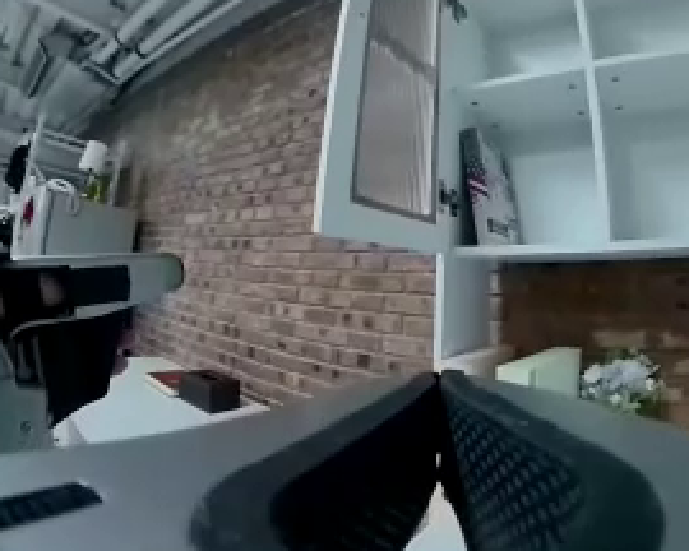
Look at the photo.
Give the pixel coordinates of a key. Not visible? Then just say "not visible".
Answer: not visible
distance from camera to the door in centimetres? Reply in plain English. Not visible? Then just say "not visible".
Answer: That's 53.3 centimetres.
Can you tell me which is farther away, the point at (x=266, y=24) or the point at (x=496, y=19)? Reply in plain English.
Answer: The point at (x=266, y=24) is more distant.
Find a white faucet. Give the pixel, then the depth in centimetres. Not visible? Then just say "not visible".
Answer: not visible
